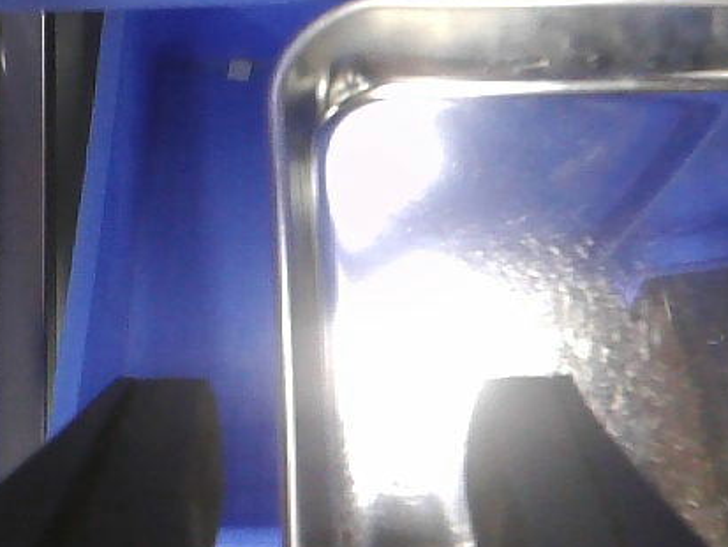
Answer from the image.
Depth to the point at (341,299), please.
0.221 meters
Camera-wise, the point at (635,53) or the point at (67,434), which is closer?
The point at (67,434)
Is the point at (668,431) set back farther from the camera than the point at (113,452)?
Yes
What's the distance between the point at (348,323) and the point at (341,299)?
0.006 meters
Find the distance between the point at (348,323) and the camera.
0.219 meters
What distance is the point at (441,390) from the camera at?
0.219 meters
Please determine how far apart the point at (668,431) and the point at (441,390) are.
0.058 meters
